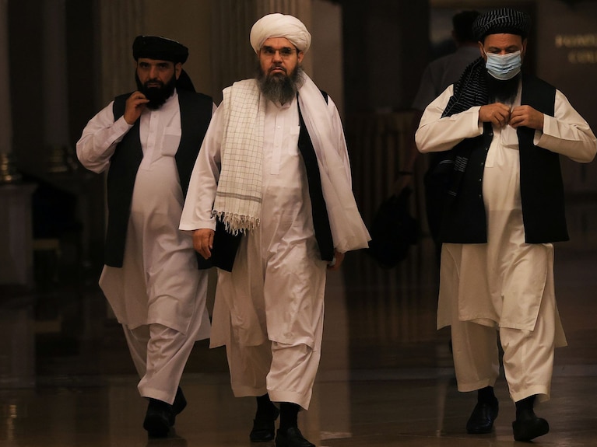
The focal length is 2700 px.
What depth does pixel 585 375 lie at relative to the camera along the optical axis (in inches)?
573

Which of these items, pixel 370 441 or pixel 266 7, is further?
pixel 266 7

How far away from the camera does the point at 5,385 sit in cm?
1523

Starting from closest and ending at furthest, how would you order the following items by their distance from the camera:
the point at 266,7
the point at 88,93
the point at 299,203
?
the point at 299,203 < the point at 266,7 < the point at 88,93

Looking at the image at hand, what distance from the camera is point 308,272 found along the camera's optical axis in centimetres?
1137

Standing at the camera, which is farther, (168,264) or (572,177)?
(572,177)

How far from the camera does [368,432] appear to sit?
1196 centimetres

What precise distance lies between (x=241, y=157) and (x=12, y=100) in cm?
1003

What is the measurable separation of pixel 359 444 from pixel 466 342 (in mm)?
764

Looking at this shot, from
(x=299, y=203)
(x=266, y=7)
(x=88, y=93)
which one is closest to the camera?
(x=299, y=203)

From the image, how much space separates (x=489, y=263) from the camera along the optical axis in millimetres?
11639

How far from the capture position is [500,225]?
11.6 metres

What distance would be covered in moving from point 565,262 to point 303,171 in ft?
25.8

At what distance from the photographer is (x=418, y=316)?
18608 millimetres

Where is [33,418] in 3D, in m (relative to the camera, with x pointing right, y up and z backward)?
(-1.30, -0.96, -13.25)

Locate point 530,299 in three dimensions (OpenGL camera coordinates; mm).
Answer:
(974, -320, -11350)

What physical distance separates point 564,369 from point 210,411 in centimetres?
249

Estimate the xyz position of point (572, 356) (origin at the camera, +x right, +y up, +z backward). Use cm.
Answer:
(158, -77, -1562)

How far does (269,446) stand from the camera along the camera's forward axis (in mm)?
11539

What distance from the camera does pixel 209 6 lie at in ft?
58.3

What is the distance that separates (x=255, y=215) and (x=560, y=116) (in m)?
1.45

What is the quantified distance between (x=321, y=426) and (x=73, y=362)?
440 cm

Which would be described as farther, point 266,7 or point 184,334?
point 266,7
